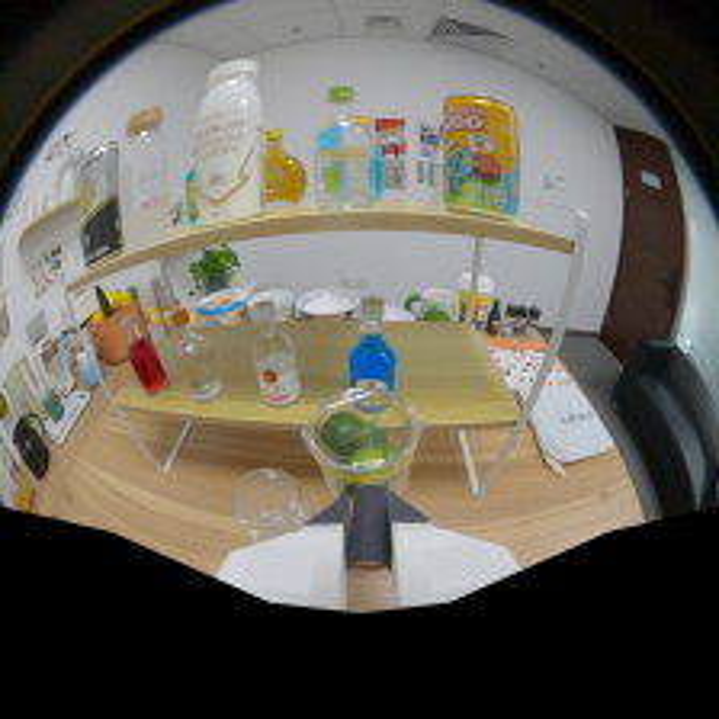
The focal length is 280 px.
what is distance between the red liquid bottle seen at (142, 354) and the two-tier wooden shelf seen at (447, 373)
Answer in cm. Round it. ~34 cm
